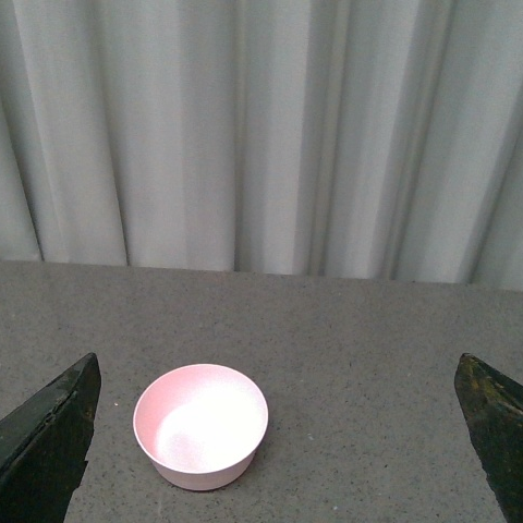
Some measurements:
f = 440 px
Input: Relative to my fingertips, how far to the side is the bowl located at (201, 416) (centimetres)? Round it. Return JSON. Positive means right.
Output: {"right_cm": -4}
Input: What is the up/down distance the TCP must travel in the tool frame to align with the bowl located at (201, 416) (centimetres)? Round it. Return JSON. Count down as positive.
Output: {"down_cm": 28}
Input: Along the gripper's forward direction, how far do the fingertips have left to the bowl located at (201, 416) (centimetres)? Round it. Return JSON.
Output: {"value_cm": 23}
